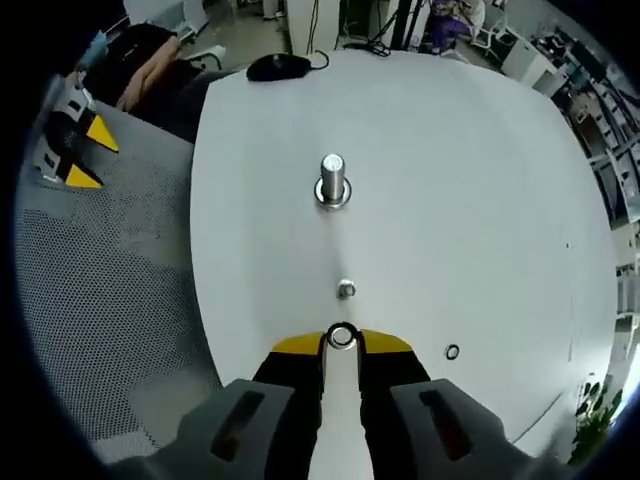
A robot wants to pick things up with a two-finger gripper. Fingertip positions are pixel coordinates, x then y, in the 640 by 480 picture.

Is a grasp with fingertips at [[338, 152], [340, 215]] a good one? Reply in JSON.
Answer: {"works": true}

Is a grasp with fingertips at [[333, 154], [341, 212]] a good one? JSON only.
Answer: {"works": true}

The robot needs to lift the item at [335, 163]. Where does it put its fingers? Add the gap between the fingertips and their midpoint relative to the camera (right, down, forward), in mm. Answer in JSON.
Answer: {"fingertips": [[310, 181], [355, 182]], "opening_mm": 40, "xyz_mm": [-1, -52, 182]}

